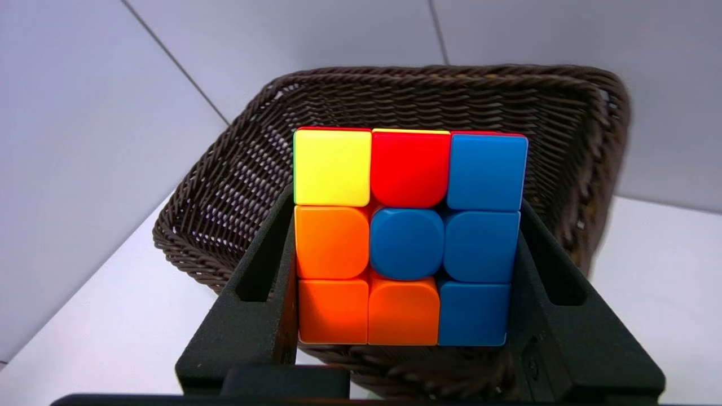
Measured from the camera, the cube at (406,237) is 0.096 m away.
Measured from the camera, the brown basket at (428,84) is 0.258 m away.
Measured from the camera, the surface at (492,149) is 0.090 m away.
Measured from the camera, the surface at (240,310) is 0.077 m away.
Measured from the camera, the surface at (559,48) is 0.209 m away.
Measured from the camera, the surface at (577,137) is 0.203 m away.
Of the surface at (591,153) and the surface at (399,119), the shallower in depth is the surface at (591,153).
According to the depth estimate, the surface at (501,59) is 0.233 m from the camera.
